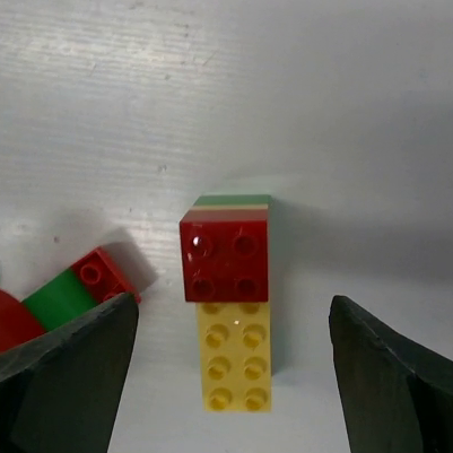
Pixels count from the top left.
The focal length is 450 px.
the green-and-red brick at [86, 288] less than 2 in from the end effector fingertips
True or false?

False.

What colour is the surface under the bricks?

Light grey

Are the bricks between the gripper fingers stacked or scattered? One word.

Stacked

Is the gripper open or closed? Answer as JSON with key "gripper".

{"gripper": "open"}

